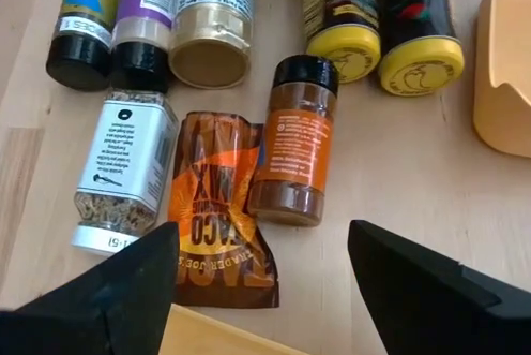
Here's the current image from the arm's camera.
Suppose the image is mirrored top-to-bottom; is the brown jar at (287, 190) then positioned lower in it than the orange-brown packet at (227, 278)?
yes
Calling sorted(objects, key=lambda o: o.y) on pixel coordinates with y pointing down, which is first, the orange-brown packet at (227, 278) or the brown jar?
the brown jar
